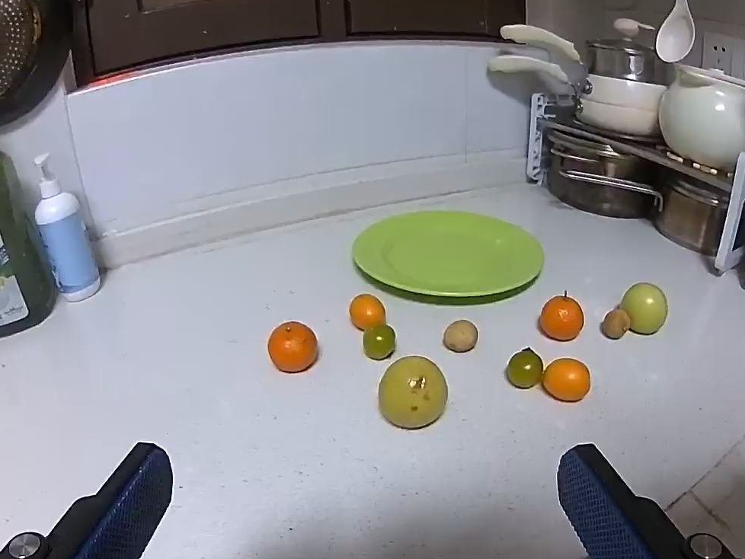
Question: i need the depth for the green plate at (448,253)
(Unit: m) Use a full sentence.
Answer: Relative to the camera, the green plate at (448,253) sits at a depth of 0.545 m.

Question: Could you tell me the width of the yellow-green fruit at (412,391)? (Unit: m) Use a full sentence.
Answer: A grasp on the yellow-green fruit at (412,391) requires a jaw opening of about 0.047 m.

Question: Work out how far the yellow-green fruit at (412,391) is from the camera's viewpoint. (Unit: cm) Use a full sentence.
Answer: In this image, the depth of the yellow-green fruit at (412,391) is roughly 30.3 cm.

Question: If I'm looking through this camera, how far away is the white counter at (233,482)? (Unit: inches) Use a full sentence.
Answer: In this image, the depth of the white counter at (233,482) is roughly 11.3 in.

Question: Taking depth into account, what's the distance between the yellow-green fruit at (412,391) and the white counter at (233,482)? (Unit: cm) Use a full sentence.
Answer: The estimated distance from the white counter at (233,482) to the yellow-green fruit at (412,391) is 13.4 cm.

